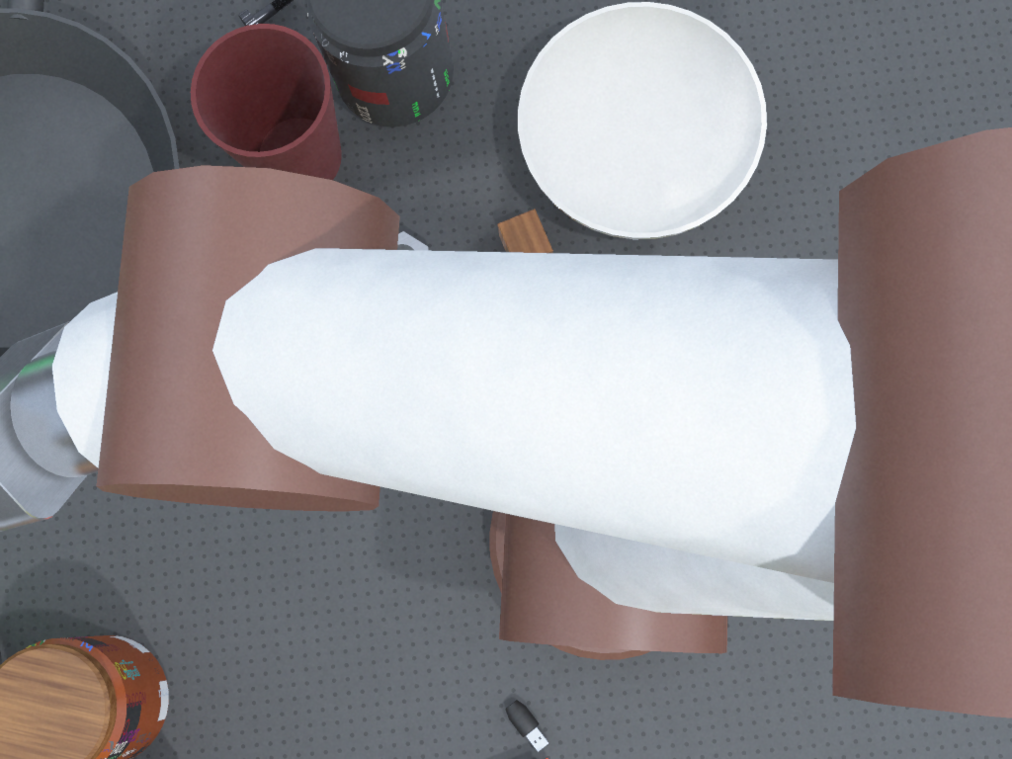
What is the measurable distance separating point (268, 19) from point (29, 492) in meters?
0.428

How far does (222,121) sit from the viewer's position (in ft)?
2.591

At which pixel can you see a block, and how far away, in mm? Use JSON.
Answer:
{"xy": [524, 234], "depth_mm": 812}

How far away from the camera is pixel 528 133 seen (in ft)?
2.686

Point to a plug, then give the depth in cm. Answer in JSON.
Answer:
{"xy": [526, 724], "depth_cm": 77.6}

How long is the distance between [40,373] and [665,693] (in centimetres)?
42.5

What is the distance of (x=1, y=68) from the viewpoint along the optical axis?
0.867 meters

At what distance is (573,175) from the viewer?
2.751 feet

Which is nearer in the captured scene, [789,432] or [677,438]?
[789,432]

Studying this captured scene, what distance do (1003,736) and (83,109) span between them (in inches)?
27.54

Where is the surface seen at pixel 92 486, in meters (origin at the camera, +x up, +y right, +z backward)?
(-0.068, -0.260, -0.825)

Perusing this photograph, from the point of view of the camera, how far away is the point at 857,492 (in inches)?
11.04

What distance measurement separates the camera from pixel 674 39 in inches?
32.87

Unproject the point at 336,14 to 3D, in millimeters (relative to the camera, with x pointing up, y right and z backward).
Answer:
(207, -96, -743)

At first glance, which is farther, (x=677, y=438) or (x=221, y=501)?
(x=221, y=501)

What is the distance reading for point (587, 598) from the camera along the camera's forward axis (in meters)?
0.563

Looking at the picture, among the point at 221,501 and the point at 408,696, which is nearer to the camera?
the point at 221,501

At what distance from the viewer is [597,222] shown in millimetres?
815

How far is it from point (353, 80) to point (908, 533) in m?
0.590
